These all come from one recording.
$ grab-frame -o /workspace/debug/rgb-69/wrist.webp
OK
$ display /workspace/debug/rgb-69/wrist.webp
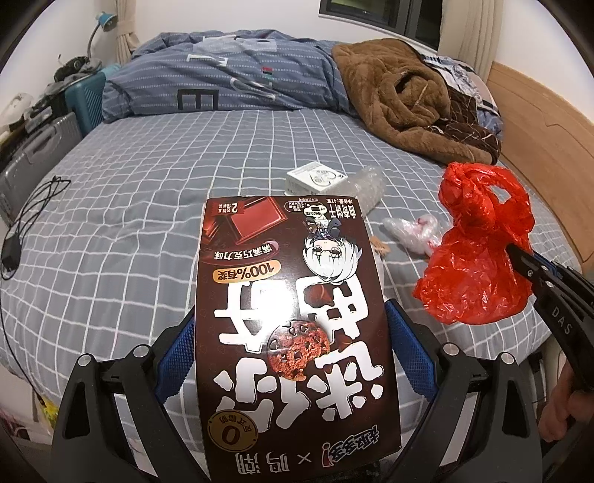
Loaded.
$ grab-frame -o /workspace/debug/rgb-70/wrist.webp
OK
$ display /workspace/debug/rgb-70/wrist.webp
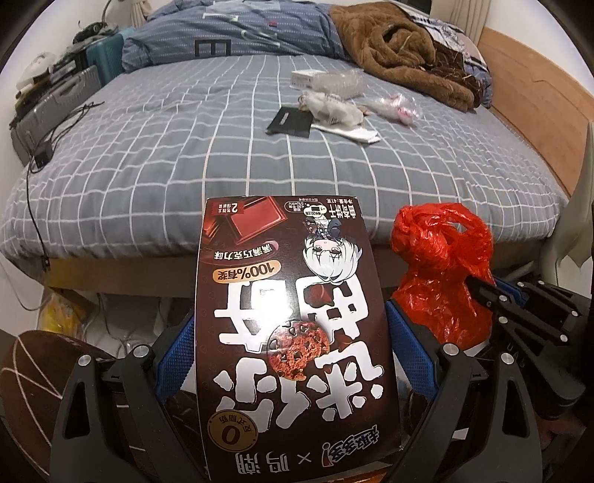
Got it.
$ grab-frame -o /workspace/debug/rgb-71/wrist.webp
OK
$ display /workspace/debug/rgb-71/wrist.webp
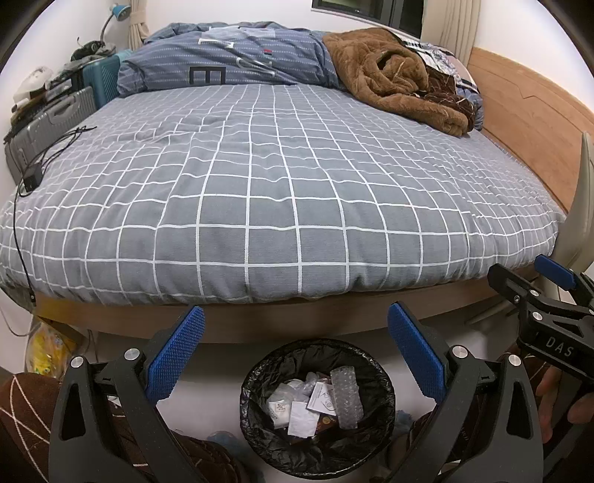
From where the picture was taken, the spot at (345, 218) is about 235 mm away.
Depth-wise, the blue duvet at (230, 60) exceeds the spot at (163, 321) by 369 mm.
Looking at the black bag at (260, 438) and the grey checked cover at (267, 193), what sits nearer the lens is the grey checked cover.
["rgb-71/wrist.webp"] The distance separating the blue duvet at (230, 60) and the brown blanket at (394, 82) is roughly 639 mm.
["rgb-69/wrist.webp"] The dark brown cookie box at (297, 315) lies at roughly 95 mm from the camera.
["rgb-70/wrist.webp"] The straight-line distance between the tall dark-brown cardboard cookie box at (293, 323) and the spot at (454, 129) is 622 mm.
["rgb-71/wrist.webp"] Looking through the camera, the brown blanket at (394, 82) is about 651 mm away.
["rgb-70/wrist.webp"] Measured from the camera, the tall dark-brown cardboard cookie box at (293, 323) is 93 mm away.
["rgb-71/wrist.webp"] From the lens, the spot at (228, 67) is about 670 mm away.
